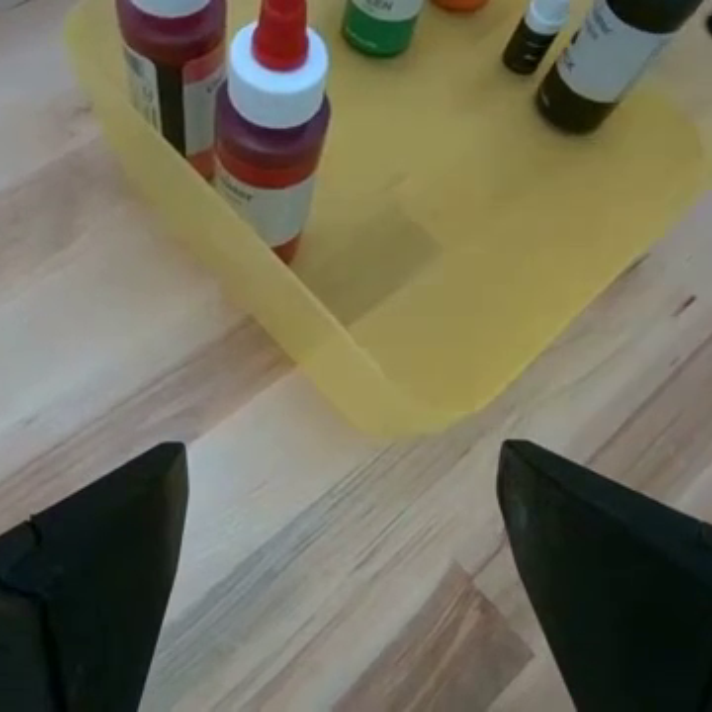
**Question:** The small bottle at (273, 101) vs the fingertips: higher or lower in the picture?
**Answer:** higher

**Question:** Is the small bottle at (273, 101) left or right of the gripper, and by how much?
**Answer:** left 1.5 cm

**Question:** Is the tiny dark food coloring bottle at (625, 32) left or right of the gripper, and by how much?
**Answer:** right 12.4 cm

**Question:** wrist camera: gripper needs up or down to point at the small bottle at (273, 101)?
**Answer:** up

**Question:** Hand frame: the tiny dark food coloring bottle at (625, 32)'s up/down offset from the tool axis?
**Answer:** up 9.3 cm

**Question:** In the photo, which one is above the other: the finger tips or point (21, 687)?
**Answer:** the finger tips

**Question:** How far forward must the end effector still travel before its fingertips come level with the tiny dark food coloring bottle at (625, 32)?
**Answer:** 18.7 cm

